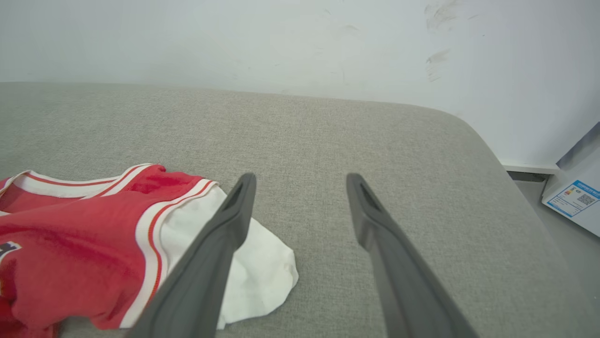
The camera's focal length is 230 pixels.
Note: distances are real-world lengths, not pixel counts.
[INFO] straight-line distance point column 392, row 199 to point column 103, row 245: 26.0 centimeters
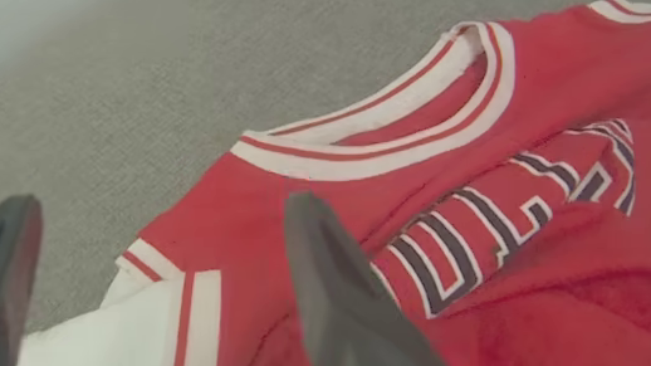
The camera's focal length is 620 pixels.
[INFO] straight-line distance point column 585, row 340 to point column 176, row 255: 16.1 centimeters
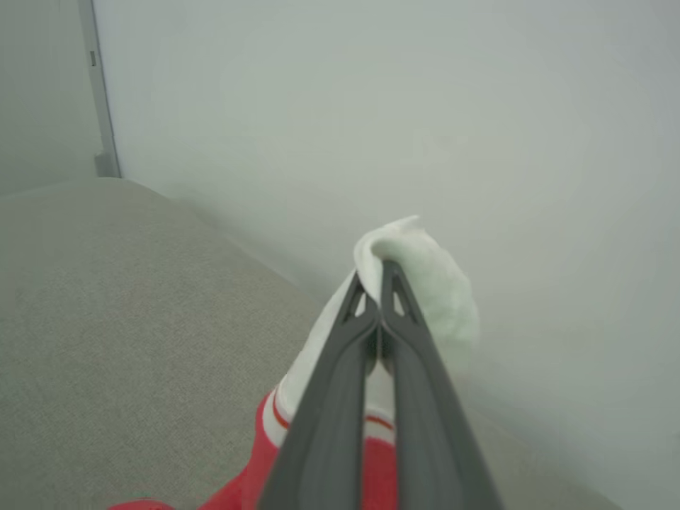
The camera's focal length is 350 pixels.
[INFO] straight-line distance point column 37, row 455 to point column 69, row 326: 15.7 centimeters
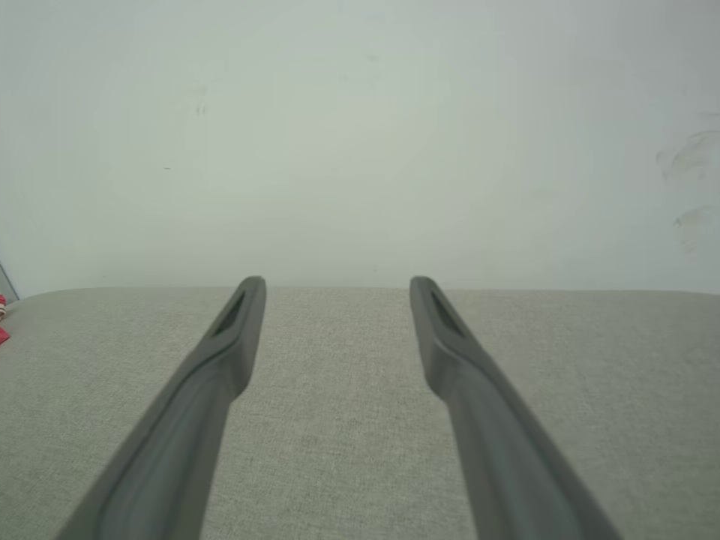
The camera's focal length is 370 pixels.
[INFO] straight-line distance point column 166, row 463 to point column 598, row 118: 64.5 centimeters
